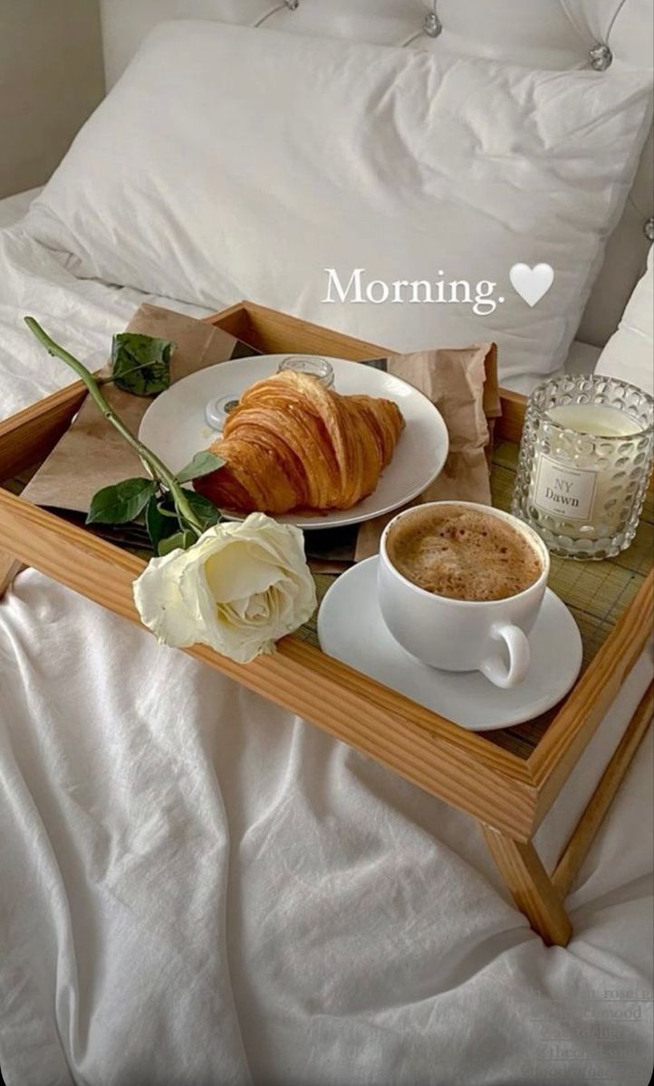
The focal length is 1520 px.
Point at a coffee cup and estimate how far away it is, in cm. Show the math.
Pixel: (464, 618)
Edges: (381, 542), (529, 655)
Size in the image = √((529 − 381)² + (655 − 542)²) = 186 px
Actual size ≈ 11.1 cm
Depth = focal length × actual size ÷ size in the image = 1520 × 11.1 ÷ 186 = 90.7 cm
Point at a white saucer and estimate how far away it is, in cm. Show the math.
Pixel: (233, 378)
Edges: (150, 404), (446, 454)
Size in the image = √((446 − 150)² + (454 − 404)²) = 300 px
Actual size ≈ 22.2 cm
Depth = focal length × actual size ÷ size in the image = 1520 × 22.2 ÷ 300 = 112.5 cm
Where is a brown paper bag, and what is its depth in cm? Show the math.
Pixel: (208, 347)
Edges: (55, 445), (499, 413)
Size in the image = √((499 − 55)² + (445 − 413)²) = 445 px
Actual size ≈ 33.0 cm
Depth = focal length × actual size ÷ size in the image = 1520 × 33.0 ÷ 445 = 112.7 cm
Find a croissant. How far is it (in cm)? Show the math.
Pixel: (300, 446)
Edges: (194, 483), (402, 423)
Size in the image = √((402 − 194)² + (483 − 423)²) = 216 px
Actual size ≈ 14.8 cm
Depth = focal length × actual size ÷ size in the image = 1520 × 14.8 ÷ 216 = 104.1 cm
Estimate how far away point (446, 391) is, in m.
1.162
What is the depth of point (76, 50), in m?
1.840
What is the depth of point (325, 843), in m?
0.929
